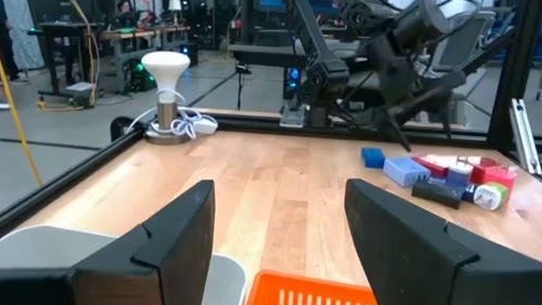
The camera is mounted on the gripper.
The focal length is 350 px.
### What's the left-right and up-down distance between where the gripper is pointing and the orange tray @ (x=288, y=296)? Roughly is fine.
20 mm right; 148 mm down

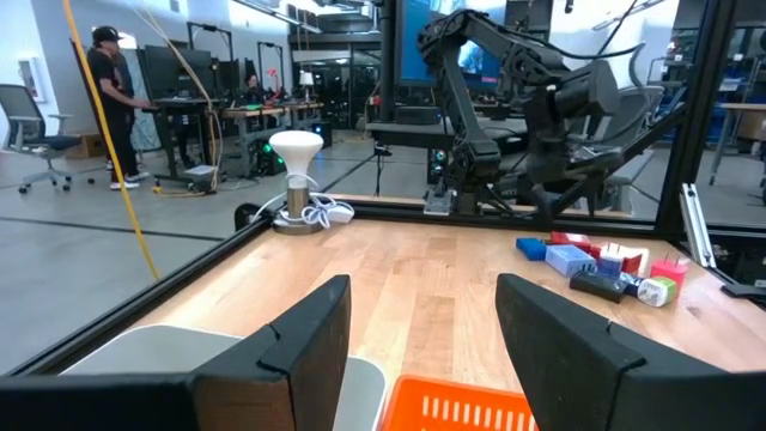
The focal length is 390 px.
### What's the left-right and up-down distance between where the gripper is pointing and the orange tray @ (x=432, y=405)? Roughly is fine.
20 mm right; 148 mm down

